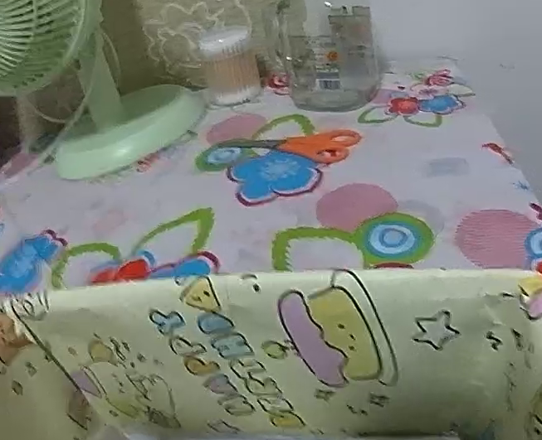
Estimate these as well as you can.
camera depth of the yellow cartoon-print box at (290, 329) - 0.155 meters.
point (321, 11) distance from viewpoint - 0.421 meters.
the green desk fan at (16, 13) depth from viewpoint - 0.350 meters.
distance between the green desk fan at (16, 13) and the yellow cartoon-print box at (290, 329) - 0.354 meters.
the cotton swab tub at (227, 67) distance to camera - 0.522 meters.
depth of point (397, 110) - 0.450 meters.
